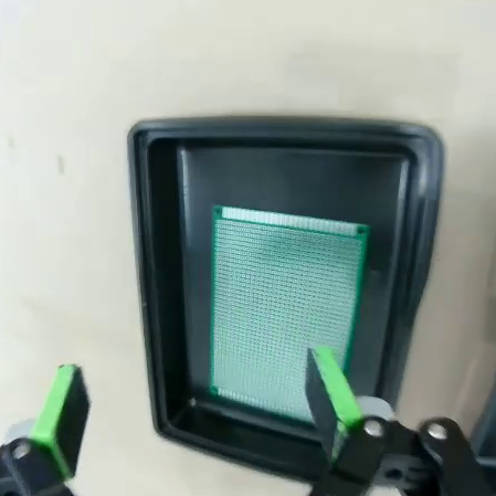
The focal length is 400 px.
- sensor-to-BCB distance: 20.5 cm.
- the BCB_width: 7.9 cm.
